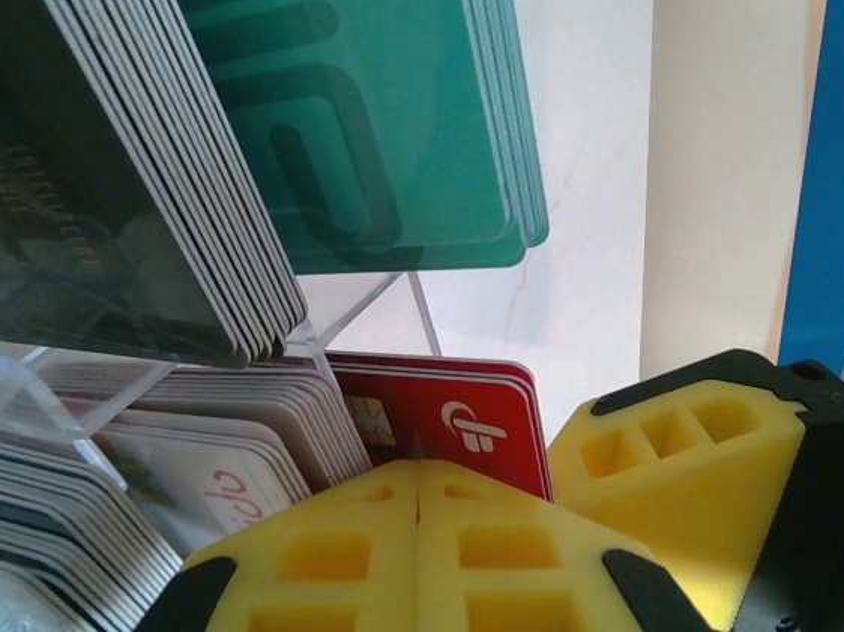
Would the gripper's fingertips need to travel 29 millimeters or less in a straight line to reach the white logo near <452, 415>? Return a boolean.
True

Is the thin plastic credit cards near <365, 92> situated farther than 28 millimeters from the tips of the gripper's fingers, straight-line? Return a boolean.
True

